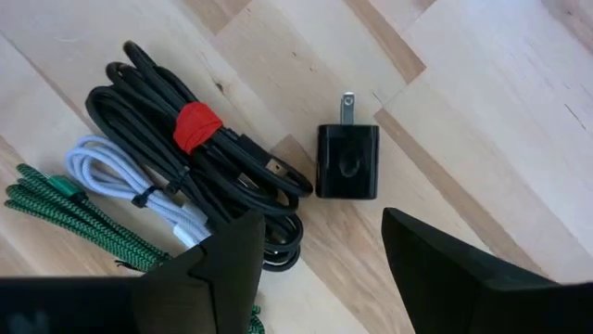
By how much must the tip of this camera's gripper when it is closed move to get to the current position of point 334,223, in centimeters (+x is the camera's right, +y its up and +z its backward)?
(1.2, -1.4, -7.5)

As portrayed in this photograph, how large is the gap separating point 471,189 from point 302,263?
113mm

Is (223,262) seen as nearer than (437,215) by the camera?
Yes

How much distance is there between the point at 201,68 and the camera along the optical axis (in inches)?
7.16

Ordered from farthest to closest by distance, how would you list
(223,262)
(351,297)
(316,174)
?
(351,297) > (316,174) > (223,262)

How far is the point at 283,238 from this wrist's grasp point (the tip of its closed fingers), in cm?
6.2

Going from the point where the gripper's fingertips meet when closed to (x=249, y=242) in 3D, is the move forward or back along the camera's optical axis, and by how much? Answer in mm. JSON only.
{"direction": "back", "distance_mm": 27}

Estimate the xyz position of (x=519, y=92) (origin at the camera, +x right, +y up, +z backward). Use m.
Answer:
(0.134, 0.047, -0.179)

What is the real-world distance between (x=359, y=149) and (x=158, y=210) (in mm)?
116

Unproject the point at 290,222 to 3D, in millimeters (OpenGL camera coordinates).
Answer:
(-4, -29, -166)

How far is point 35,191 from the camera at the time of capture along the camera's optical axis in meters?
0.172

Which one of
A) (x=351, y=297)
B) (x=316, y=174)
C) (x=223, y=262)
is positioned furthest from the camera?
(x=351, y=297)

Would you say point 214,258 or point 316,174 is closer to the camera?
point 214,258

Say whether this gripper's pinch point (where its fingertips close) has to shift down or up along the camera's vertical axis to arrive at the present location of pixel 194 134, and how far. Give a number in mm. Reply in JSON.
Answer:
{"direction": "up", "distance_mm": 37}

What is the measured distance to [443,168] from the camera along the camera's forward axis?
18.2 centimetres

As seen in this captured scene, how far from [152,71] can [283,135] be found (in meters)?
0.079

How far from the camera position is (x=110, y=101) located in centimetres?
16.4

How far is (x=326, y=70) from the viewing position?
18.1 centimetres

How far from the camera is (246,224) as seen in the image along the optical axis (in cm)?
8.9

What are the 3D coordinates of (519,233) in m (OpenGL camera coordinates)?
(0.136, -0.039, -0.183)

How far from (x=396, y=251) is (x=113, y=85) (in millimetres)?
166

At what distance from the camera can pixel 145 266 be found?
0.566ft

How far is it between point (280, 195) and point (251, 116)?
0.171 feet

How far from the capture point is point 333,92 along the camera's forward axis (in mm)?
181

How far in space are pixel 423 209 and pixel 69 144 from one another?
0.223 m

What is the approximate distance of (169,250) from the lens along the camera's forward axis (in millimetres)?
186

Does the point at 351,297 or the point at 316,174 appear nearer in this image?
the point at 316,174
